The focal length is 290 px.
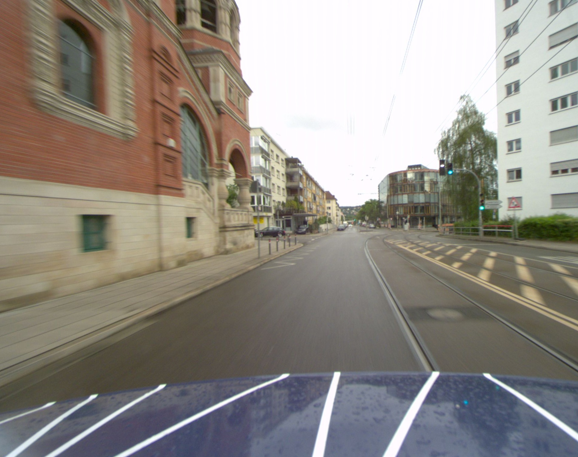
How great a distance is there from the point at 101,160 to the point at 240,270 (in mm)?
5398

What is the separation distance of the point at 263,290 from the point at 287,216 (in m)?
50.9

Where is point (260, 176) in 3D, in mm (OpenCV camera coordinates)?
(-3616, -7646, 44245)

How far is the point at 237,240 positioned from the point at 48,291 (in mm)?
10306

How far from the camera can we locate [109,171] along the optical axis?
29.9ft

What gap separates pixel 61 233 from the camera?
7745 millimetres

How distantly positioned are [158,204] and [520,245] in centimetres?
1976

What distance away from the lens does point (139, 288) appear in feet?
29.2

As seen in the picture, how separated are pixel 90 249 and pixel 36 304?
6.92 ft

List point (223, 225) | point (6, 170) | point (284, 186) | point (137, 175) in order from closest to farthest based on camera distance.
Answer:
point (6, 170) → point (137, 175) → point (223, 225) → point (284, 186)

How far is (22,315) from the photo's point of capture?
6.80 meters

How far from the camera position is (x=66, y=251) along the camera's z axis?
7831 millimetres

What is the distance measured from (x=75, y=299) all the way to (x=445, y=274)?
32.4 feet

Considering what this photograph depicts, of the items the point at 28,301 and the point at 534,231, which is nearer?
the point at 28,301

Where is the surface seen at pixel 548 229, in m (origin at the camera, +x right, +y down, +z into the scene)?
(16.43, 0.07, 15.90)

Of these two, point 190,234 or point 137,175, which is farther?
point 190,234

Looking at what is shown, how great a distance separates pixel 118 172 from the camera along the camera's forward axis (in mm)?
9438

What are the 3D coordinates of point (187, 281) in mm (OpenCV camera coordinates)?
(-3044, 1648, 9830)

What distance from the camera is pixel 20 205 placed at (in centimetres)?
694

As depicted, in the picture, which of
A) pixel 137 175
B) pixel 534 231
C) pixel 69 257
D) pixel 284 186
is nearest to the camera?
pixel 69 257

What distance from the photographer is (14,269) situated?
6.81 meters

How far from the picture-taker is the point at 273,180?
47.1m
